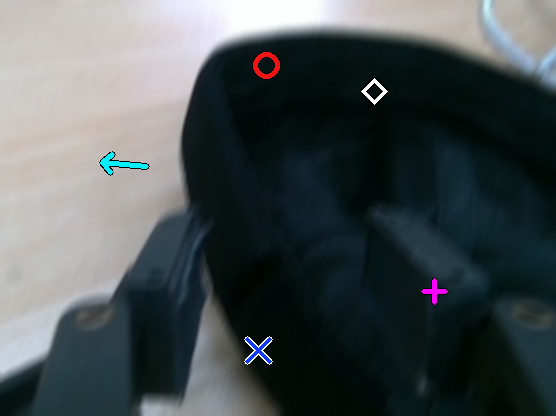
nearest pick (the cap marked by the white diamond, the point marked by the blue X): point marked by the blue X
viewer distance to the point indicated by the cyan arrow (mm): 183
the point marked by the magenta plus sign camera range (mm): 74
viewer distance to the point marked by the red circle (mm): 163
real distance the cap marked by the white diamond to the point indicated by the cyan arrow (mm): 128
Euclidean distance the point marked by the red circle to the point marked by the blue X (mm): 106
